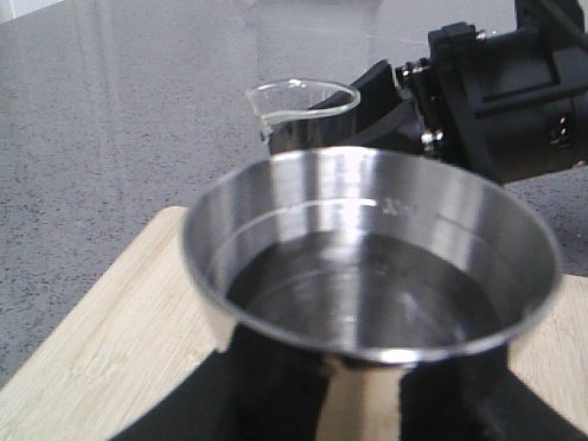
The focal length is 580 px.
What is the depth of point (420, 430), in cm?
6.8
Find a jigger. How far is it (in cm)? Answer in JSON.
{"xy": [368, 280], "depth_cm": 9.6}
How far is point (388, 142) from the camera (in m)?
0.22
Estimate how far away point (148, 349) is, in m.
0.24
